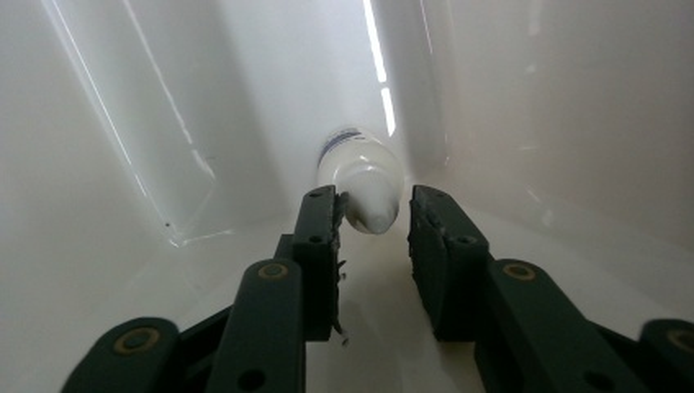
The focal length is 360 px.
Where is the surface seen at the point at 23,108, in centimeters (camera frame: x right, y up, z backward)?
(-12.6, 3.4, -13.8)

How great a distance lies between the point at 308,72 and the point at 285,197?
60mm

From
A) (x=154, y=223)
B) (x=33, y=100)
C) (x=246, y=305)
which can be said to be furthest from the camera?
(x=154, y=223)

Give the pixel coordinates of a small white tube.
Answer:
(360, 176)

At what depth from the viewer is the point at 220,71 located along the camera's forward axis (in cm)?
15.8

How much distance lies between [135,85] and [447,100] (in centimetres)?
14.2

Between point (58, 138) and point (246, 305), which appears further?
point (58, 138)

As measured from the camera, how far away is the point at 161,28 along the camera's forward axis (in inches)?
5.97

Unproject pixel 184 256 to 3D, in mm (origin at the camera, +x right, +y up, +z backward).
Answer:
(-78, -29, -171)

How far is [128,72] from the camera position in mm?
155

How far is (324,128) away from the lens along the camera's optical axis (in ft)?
0.551

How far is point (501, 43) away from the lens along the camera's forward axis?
0.508ft

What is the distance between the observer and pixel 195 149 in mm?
166

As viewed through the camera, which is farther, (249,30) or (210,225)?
(210,225)

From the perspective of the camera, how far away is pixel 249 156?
0.555ft

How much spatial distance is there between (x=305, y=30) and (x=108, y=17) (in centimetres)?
8.3

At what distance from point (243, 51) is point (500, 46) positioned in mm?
113

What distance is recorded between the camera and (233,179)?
171mm
